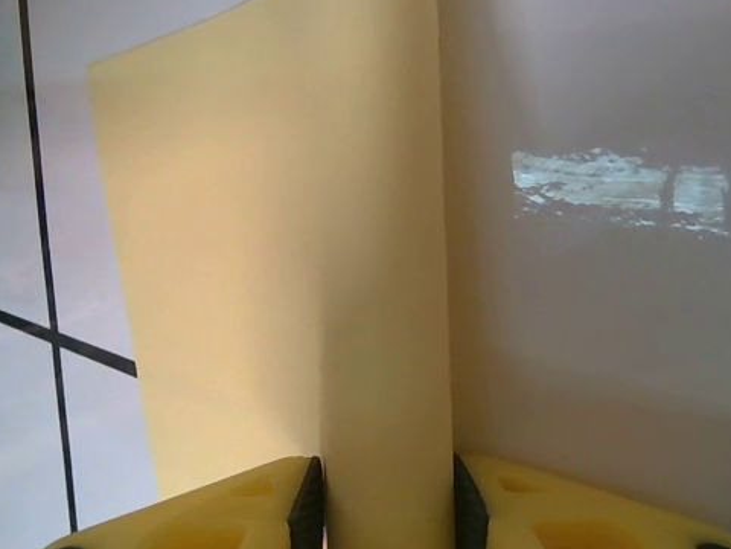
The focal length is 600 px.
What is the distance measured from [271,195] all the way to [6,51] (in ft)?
0.30

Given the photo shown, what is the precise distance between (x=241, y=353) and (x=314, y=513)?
37 mm

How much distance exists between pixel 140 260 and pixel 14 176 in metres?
0.05

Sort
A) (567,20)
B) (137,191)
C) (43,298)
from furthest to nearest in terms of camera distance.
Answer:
(43,298)
(137,191)
(567,20)

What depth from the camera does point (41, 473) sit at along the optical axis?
0.578ft

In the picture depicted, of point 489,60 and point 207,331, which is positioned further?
point 207,331

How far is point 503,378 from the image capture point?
86 millimetres

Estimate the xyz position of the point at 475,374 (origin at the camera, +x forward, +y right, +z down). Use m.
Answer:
(0.088, 0.016, 0.015)

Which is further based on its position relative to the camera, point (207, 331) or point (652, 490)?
point (207, 331)

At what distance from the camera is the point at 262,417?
11.4 centimetres

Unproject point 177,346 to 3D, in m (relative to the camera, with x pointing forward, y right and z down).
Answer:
(0.126, -0.039, 0.015)

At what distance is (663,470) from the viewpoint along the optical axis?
0.247 ft

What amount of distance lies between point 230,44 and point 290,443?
7.1 centimetres

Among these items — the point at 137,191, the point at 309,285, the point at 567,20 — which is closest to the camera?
the point at 567,20

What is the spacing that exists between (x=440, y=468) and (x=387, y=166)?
0.134 feet

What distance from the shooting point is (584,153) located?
74 millimetres

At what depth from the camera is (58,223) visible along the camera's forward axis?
0.479 feet

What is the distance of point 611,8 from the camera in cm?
6.9

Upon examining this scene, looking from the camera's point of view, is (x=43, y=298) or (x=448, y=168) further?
(x=43, y=298)

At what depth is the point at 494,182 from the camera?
0.265 feet

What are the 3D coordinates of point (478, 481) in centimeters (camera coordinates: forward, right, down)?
(7.8, 1.5, 2.7)

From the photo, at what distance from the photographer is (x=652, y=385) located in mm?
74
